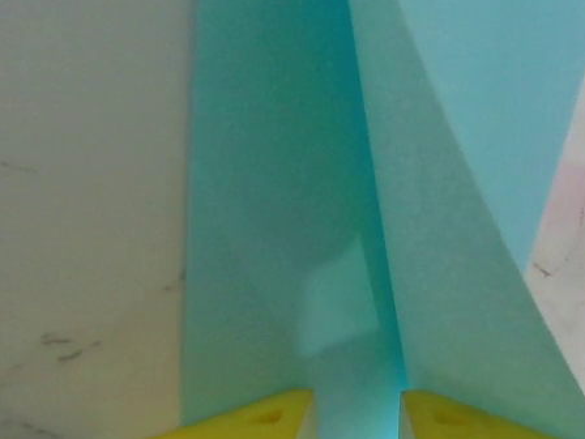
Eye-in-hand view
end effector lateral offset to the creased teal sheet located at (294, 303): 1.0 centimeters to the left
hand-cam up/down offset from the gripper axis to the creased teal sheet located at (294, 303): 2.7 centimeters up
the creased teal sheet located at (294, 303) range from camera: 8.0 centimeters
